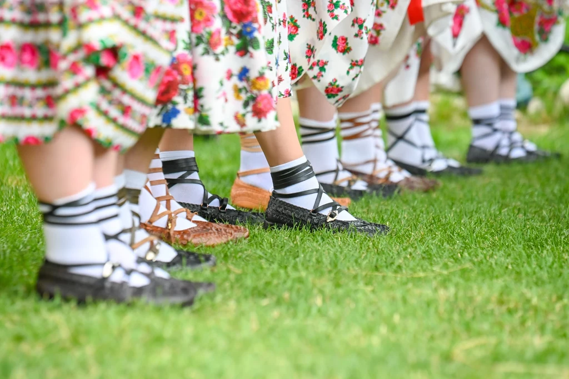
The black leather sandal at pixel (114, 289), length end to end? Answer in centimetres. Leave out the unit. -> 24
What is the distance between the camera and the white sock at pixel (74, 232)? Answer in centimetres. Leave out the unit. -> 131
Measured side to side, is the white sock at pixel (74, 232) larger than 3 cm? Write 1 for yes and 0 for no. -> 1
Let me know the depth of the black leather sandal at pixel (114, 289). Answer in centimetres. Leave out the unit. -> 131
